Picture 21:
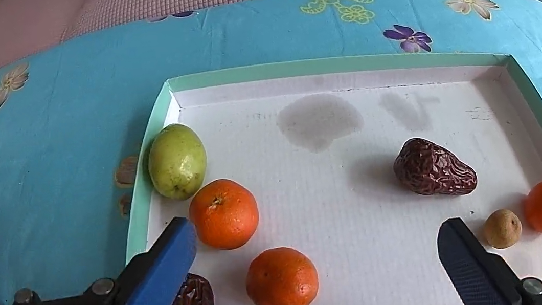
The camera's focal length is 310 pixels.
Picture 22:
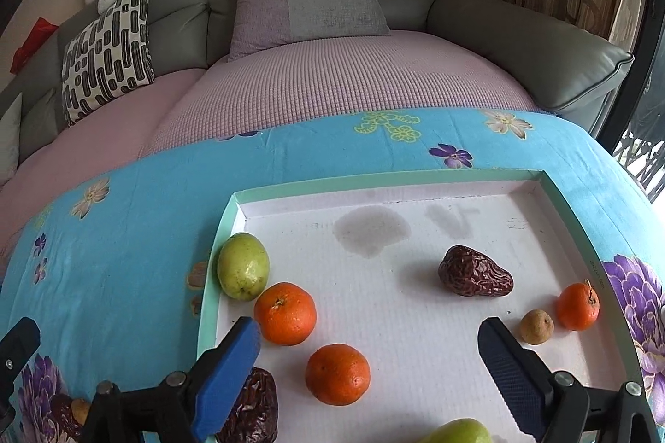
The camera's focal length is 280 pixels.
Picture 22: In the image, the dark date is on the right.
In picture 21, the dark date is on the right.
